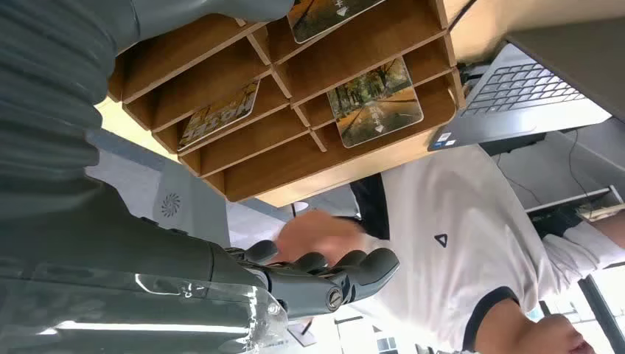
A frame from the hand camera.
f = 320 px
Prompt: Give me the depth of the surface at x=321, y=48. Use cm. Tell me briefly.
Response: Looks like 18.9 cm.

Prompt: What depth would a depth sensor at the camera report for the surface at x=260, y=110 in cm? Tell me briefly.
Response: About 19.1 cm from the camera.

Prompt: how far away is the surface at x=463, y=287 from the camera in this shot
Use cm. Tell me briefly.
Response: 58.4 cm from the camera.

Prompt: how far is it the surface at x=260, y=110 to the surface at x=321, y=48
Use cm. Tell me briefly.
Response: Estimated: 5.2 cm.

Prompt: Estimate how far from the lens the surface at x=461, y=297 is. Use cm. Tell me briefly.
Response: Roughly 58.2 cm.

Prompt: please estimate depth for the surface at x=514, y=257
Use cm. Tell me briefly.
Response: Somewhere near 60.4 cm.

